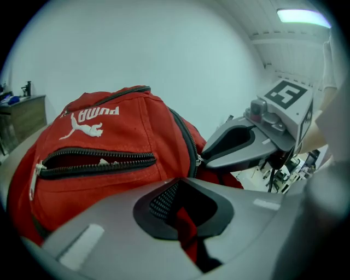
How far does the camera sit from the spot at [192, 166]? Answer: It's about 11.2 centimetres away.
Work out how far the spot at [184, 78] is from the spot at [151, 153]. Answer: I get 94.5 centimetres.
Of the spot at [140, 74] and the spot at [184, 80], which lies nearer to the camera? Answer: The spot at [140, 74], by the look of it.
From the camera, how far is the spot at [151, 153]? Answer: 9.4 centimetres or so.
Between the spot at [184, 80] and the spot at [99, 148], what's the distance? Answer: Approximately 96.1 centimetres.
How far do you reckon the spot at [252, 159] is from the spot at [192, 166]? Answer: It's about 7.6 centimetres.
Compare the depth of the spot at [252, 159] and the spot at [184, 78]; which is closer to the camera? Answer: I'd say the spot at [252, 159].
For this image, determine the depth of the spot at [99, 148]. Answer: Around 6.2 centimetres.
